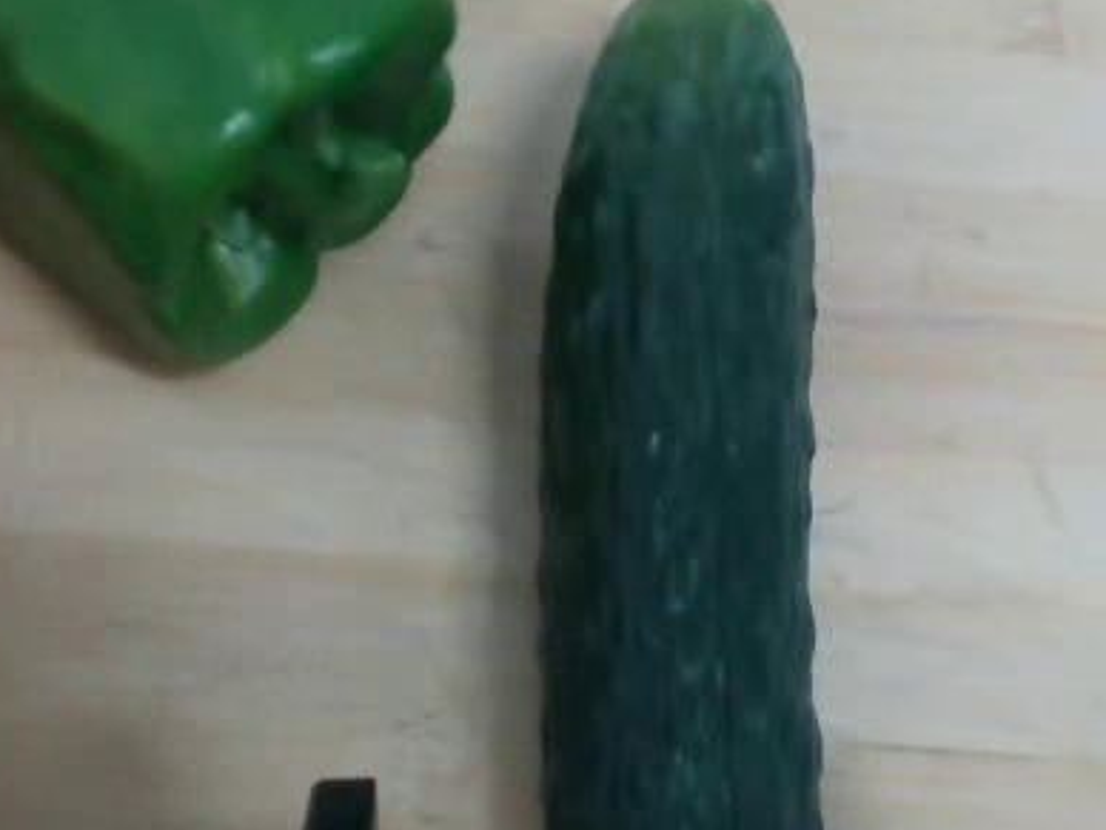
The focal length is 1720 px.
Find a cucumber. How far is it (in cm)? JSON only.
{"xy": [676, 357], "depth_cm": 24.0}
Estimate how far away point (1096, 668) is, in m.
0.274
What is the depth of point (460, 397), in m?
0.281
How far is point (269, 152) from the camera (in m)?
0.232
